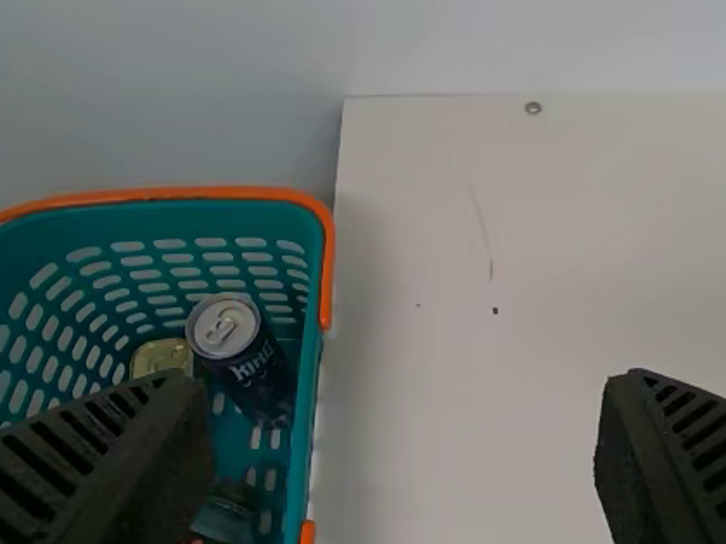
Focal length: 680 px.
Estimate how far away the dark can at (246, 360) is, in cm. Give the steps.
Actual span ≈ 5.0 cm
Opposite edges: (218, 379), (276, 341)
Span in pixels = √((276 - 218)² + (379 - 341)²) = 69 px
Distance from the camera = focal length · actual span / span in pixels = 680 · 5.0 / 69 = 49.3 cm
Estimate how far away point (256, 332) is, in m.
0.49
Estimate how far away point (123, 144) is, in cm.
65.5
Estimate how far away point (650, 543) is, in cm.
8.9
